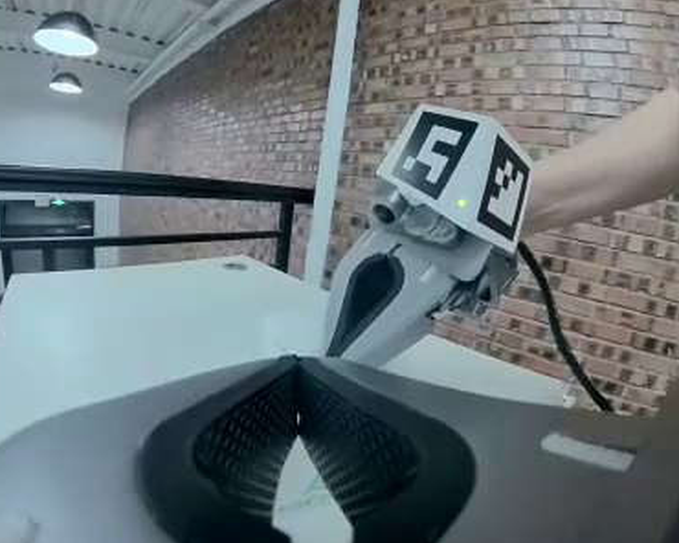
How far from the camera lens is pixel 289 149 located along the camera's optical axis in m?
1.549

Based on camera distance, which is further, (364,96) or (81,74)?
(81,74)

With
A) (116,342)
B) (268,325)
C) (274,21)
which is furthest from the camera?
(274,21)

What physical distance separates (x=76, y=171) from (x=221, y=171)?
5.072 ft

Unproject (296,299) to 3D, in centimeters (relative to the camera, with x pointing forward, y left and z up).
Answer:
(58.0, 9.0, -6.1)

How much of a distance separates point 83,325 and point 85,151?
5.685 m

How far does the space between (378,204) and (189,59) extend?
138.45 inches

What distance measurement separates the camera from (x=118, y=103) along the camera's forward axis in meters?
3.560

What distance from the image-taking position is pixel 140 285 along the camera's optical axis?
484 mm

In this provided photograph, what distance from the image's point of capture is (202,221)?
2283 millimetres

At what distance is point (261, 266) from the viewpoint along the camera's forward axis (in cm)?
73.7

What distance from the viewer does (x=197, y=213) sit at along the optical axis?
2336mm

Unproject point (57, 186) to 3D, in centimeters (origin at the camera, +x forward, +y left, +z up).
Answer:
(54.2, 82.7, 22.1)

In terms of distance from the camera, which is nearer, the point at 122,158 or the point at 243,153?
the point at 243,153

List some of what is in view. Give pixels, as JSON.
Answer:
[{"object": "brick wall", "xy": [575, 72]}]

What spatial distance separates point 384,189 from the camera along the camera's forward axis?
187 mm

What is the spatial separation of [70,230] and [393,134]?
248.80 inches

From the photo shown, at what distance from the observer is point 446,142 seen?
0.495 ft
